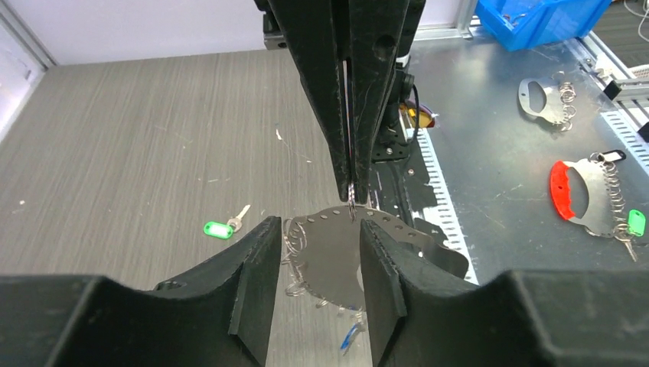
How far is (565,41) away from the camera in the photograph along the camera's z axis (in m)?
0.757

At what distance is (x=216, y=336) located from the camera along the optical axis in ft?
0.204

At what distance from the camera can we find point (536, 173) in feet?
1.821

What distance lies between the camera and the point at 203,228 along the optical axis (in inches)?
20.54

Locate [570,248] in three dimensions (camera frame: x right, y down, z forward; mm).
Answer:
(360, 92, 478)

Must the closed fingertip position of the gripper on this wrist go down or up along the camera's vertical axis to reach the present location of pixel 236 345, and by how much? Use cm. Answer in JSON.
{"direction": "down", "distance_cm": 1.9}

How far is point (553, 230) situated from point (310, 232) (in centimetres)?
48.4

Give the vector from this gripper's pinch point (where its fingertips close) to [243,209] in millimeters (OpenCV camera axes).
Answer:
(-129, 22, 391)

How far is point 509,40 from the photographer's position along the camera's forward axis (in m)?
0.726

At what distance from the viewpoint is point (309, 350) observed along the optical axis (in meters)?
0.420

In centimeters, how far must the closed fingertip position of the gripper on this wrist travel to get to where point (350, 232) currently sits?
2.5

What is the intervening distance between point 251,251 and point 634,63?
8.907 ft

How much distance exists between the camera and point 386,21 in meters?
0.111

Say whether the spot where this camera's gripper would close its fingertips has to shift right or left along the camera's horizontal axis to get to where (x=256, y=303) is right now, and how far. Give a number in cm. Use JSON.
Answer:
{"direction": "left", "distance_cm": 1.7}

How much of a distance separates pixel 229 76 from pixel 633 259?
0.789 metres

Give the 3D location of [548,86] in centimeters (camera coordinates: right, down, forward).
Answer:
(46.0, -20.5, 67.2)

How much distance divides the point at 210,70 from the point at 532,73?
0.709 m

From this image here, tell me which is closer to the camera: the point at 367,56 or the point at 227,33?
the point at 367,56

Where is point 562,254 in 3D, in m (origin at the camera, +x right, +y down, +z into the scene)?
(0.345, 0.099, 0.474)

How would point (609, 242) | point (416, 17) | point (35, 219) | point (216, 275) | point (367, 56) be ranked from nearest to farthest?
1. point (216, 275)
2. point (367, 56)
3. point (416, 17)
4. point (609, 242)
5. point (35, 219)

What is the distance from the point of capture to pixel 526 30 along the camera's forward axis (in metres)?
0.701

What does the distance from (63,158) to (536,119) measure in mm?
901

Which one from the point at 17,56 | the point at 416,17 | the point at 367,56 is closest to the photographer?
the point at 367,56

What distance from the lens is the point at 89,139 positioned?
2.119ft

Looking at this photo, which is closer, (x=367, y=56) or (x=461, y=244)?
(x=367, y=56)

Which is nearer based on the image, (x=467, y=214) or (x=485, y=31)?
(x=467, y=214)

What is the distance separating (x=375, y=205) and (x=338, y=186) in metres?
0.382
